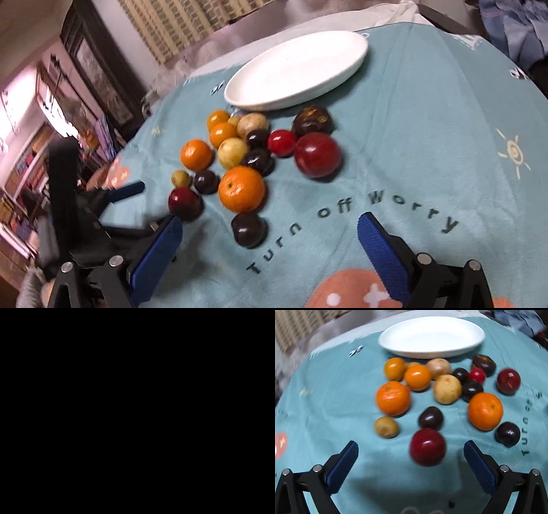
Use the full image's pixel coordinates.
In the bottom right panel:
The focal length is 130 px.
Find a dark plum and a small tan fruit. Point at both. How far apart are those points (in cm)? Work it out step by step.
Dark plum: at (430, 418), depth ≈ 14.3 cm
Small tan fruit: at (386, 427), depth ≈ 14.7 cm
Gap in the image plane ≈ 5.1 cm
Depth gap = 14.7 - 14.3 = 0.4 cm
Distance = sqrt(gap in the image plane^2 + depth gap^2) = sqrt(5.1^2 + 0.4^2) = 5.1 cm
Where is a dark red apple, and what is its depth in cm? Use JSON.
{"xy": [428, 447], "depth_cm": 11.2}
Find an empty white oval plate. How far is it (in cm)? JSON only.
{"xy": [431, 336], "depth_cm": 30.4}
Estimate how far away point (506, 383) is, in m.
0.15
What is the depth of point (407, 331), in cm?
34.4
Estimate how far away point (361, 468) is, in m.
0.14
